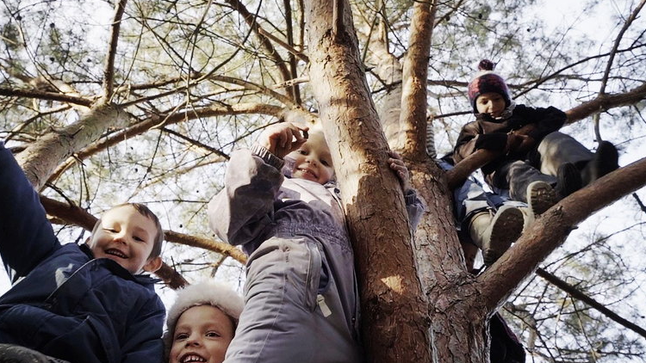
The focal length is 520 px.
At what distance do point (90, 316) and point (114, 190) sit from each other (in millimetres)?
2569

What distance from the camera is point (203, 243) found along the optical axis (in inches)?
118

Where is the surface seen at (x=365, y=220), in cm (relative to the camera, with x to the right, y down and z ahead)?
(11, 10, 136)

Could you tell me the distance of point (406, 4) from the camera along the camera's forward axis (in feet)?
15.6

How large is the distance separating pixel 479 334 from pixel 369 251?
1.89 ft

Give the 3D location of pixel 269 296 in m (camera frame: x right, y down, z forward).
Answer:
(-0.12, 0.26, 1.15)

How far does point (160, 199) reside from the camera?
3901mm

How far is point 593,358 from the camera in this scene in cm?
325

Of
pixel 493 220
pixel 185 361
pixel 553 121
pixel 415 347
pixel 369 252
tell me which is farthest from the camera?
pixel 553 121

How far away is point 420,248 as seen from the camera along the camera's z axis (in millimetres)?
2066

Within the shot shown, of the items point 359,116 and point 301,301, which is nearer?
point 301,301

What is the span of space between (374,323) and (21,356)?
76 centimetres

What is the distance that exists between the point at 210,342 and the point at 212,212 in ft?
1.46

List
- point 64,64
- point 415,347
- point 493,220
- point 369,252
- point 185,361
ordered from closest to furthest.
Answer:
point 415,347
point 369,252
point 185,361
point 493,220
point 64,64

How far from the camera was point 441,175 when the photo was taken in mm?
2520

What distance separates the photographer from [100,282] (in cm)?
162

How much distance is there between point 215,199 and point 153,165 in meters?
2.67

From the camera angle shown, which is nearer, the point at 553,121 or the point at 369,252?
the point at 369,252

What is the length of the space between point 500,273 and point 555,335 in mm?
2102

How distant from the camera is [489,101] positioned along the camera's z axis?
10.5 ft

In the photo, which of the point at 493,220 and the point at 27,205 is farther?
the point at 493,220

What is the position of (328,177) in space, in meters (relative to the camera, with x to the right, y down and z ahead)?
(0.02, -0.01, 1.89)

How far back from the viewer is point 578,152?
2.34 m
